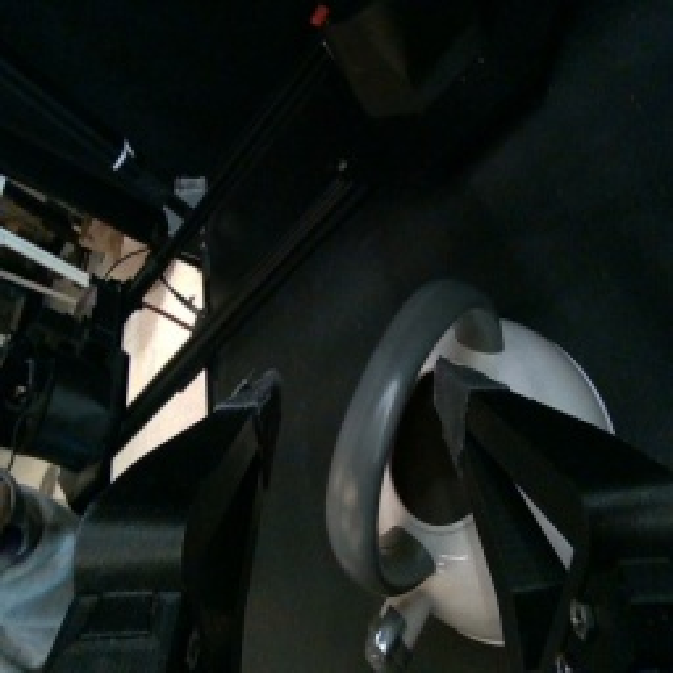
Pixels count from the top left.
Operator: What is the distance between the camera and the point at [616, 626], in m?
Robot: 0.065 m
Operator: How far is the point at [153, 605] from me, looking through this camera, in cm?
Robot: 7.0 cm
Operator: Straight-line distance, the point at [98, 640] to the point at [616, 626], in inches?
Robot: 3.3 in
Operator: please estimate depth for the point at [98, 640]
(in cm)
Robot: 6.7 cm
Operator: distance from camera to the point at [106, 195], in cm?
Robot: 63.0 cm
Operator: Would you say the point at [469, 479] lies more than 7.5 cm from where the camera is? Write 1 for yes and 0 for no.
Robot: 1
